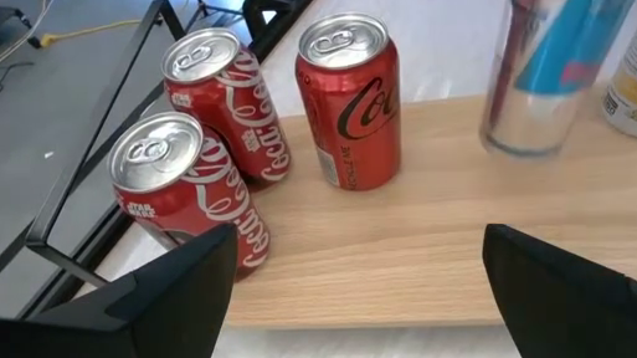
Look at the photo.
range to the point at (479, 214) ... 29 cm.
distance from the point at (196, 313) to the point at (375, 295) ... 20 cm.
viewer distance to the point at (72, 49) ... 234 cm.
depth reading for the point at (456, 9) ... 51 cm.
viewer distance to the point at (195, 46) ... 27 cm.
